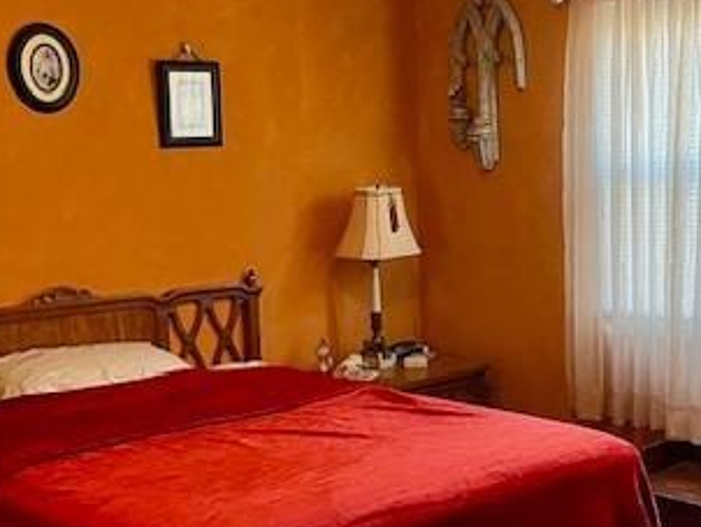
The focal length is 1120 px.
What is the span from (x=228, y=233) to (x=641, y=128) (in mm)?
1589

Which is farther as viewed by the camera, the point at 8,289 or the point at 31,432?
the point at 8,289

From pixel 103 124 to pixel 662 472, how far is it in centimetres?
227

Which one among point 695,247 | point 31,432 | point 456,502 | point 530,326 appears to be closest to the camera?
point 456,502

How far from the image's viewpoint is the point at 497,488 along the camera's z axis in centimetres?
258

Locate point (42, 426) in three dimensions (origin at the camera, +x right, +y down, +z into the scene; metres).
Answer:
(-0.84, 0.45, 3.10)

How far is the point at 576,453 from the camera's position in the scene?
2.80m

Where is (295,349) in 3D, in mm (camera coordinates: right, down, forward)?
(-218, 347, 4521)

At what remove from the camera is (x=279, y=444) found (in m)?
2.97

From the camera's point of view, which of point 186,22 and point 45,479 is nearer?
point 45,479

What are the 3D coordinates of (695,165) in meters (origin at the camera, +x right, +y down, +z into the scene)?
(1.16, -0.33, 3.69)

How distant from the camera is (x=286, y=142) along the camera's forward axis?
4.46 metres

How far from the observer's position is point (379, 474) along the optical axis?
2.63 metres

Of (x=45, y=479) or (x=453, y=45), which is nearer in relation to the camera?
(x=45, y=479)

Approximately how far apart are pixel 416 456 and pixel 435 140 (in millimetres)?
2241

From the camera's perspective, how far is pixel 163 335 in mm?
4090

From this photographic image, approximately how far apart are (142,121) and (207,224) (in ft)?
1.48

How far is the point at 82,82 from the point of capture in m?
3.92

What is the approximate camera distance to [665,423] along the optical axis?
3.82 metres

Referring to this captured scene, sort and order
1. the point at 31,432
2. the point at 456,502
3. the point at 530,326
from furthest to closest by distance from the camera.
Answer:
1. the point at 530,326
2. the point at 31,432
3. the point at 456,502

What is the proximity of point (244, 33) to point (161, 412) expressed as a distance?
5.54ft

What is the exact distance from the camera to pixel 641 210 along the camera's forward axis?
3879 millimetres

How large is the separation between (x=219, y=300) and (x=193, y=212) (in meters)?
0.35
